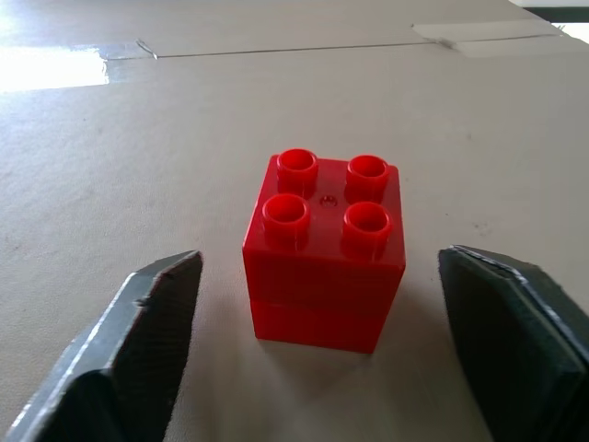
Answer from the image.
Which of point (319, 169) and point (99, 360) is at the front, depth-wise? Point (99, 360).
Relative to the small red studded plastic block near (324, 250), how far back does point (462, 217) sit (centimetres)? 5.0 centimeters more distance.
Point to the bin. The camera can't see the bin from here.
